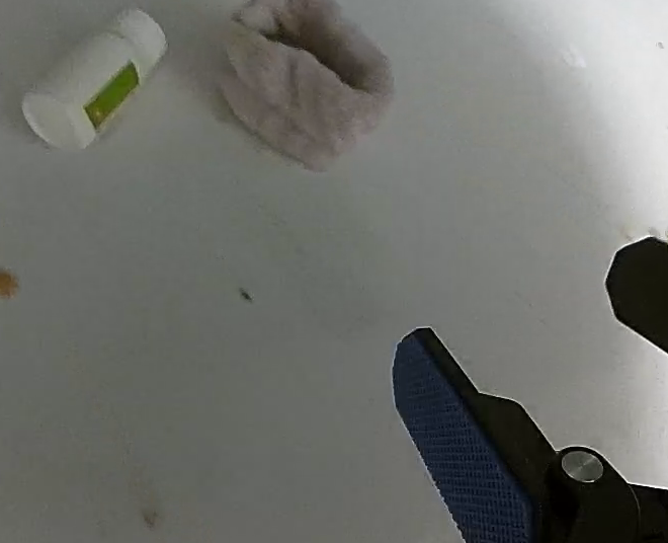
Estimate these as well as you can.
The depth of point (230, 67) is 255 mm.
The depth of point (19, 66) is 234 mm.
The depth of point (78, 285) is 214 mm.
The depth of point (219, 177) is 250 mm.
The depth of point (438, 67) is 315 mm.
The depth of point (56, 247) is 216 mm.
